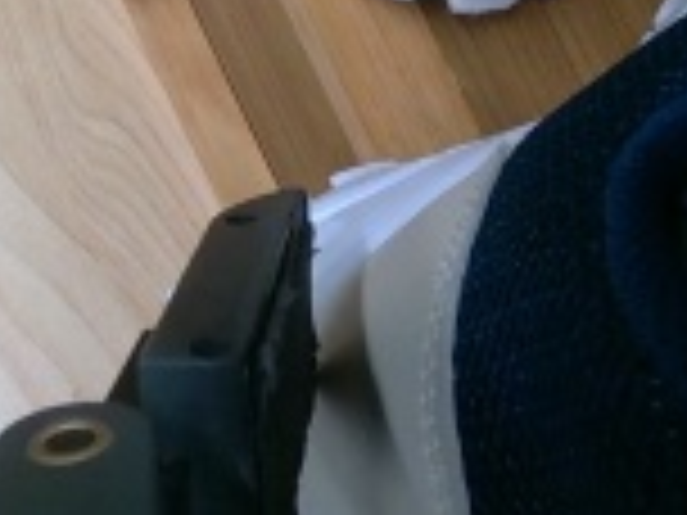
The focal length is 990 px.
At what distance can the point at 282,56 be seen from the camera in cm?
35.6

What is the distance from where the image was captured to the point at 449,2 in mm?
169

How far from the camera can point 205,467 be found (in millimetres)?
79

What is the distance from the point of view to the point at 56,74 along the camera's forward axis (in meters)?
0.344

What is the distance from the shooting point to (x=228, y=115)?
1.154 ft

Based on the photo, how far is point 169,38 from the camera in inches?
13.72

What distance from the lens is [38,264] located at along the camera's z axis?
340mm
